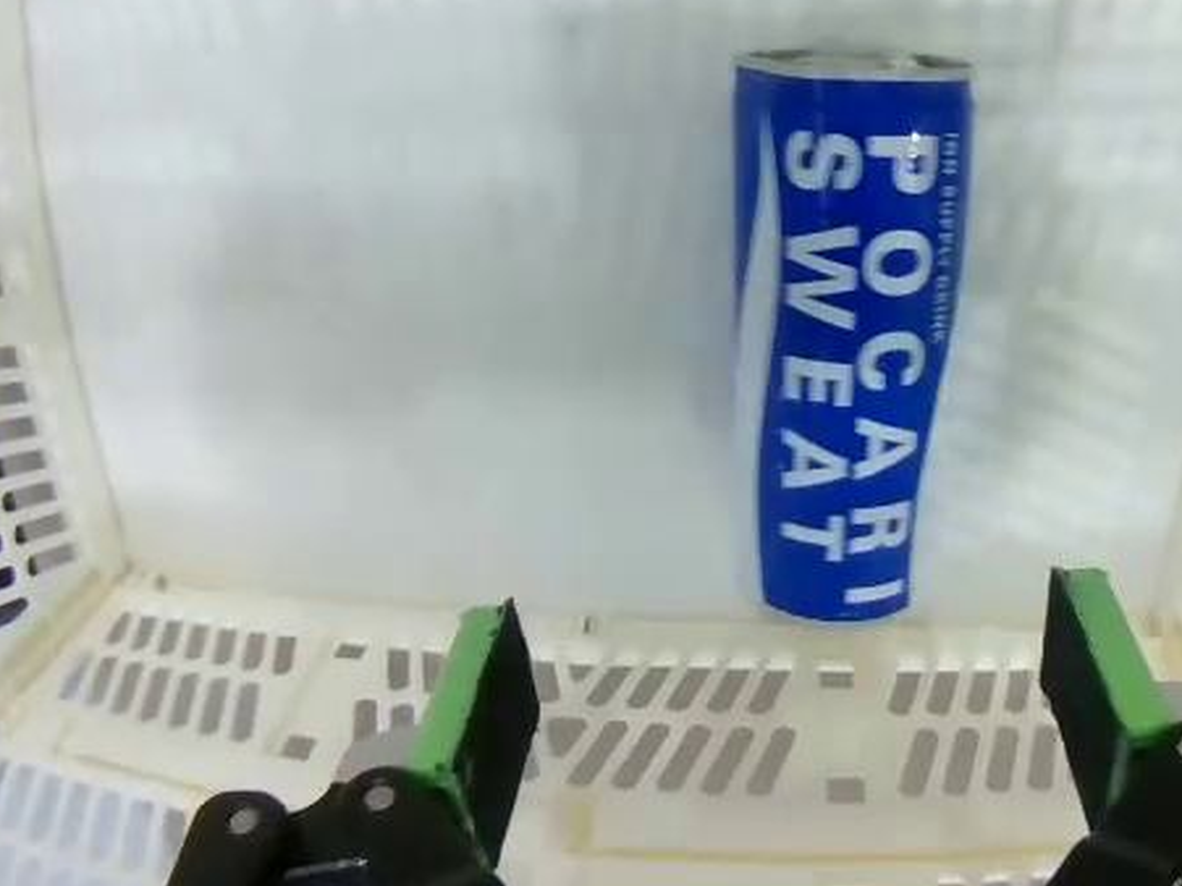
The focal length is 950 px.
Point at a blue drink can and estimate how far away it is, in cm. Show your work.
Location: (847, 373)
Opposite edges: (740, 335), (950, 335)
Size in the image = 950 - 740 = 210 px
Physical size ≈ 4.7 cm
Depth = focal length * physical size / size in the image = 950 * 4.7 / 210 = 21.3 cm
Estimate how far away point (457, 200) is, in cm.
23.7
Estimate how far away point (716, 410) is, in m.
0.26
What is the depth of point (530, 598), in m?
0.28
